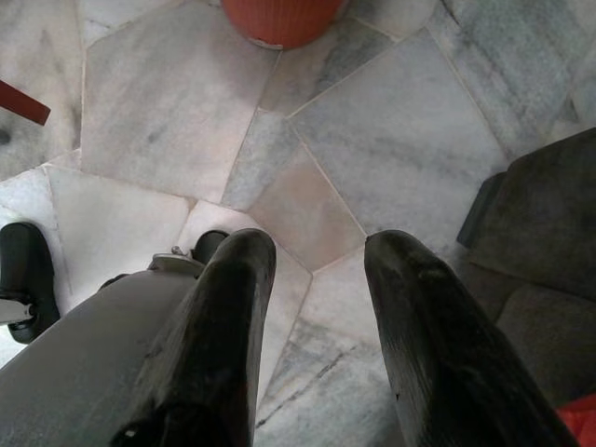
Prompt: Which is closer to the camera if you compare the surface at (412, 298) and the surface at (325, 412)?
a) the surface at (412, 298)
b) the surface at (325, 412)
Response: a)

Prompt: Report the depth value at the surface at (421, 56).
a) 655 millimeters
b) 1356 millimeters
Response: a)

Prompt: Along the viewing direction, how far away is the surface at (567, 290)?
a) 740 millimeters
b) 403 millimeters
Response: b)

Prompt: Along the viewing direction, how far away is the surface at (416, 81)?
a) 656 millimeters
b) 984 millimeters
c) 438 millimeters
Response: a)

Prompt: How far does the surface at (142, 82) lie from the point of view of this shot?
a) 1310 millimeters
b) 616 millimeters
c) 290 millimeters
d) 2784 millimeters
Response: b)

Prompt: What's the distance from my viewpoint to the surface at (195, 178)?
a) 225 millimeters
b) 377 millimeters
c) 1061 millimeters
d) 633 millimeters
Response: d)

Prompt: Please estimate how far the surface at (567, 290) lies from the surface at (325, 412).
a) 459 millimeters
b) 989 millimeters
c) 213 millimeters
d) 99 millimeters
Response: a)

